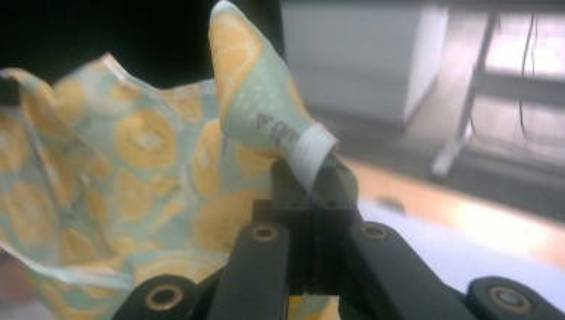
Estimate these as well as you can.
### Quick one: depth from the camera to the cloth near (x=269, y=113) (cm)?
Its depth is about 9.8cm.

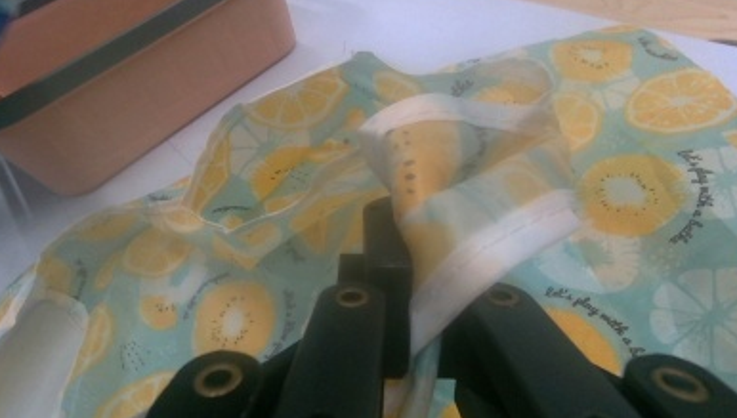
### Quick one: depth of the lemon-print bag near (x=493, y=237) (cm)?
Its depth is about 7.8cm.

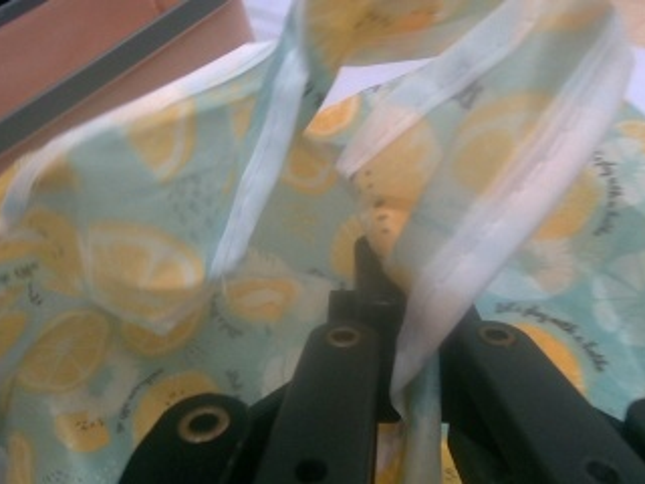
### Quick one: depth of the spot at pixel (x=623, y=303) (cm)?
Its depth is about 17.4cm.

